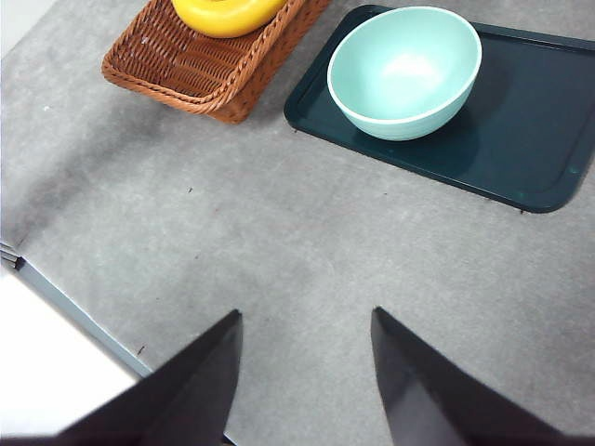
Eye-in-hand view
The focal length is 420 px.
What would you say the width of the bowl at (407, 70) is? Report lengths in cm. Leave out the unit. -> 11.9
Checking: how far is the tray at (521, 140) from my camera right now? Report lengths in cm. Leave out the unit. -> 33.5
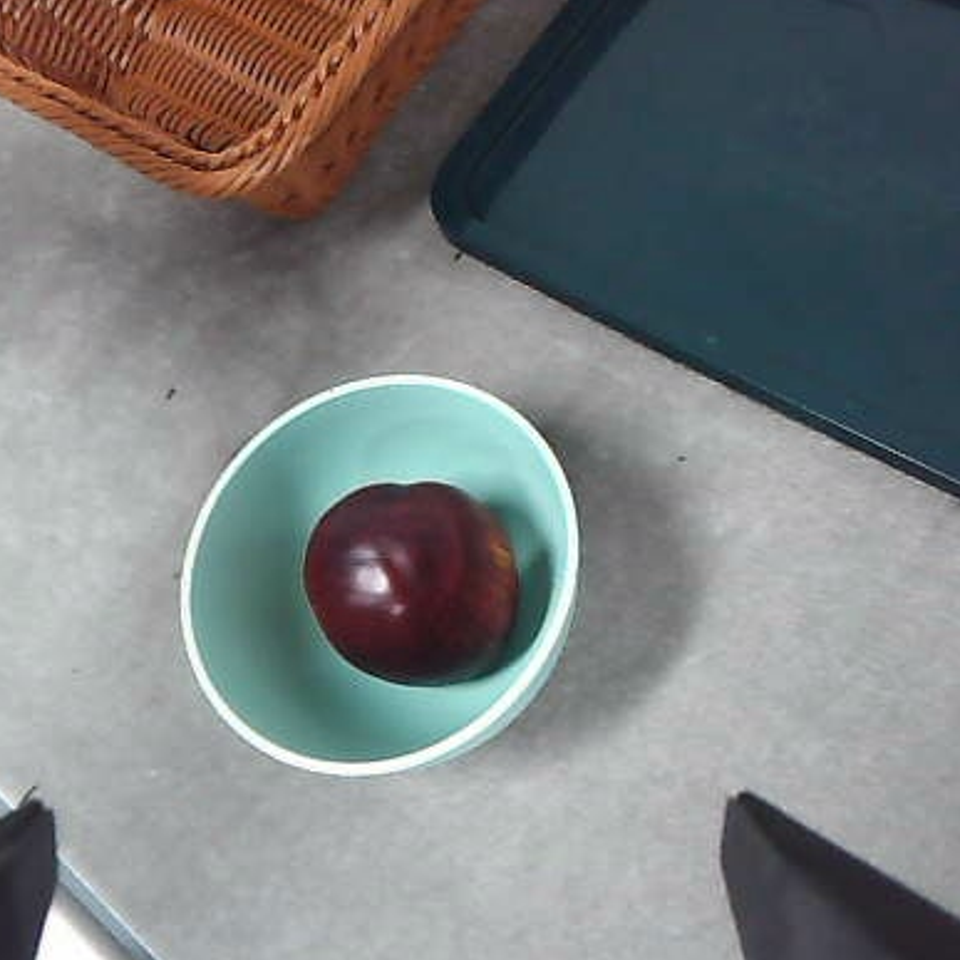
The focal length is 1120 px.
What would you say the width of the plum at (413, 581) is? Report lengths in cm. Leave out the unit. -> 6.3
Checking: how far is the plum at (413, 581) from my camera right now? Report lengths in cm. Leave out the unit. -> 30.4
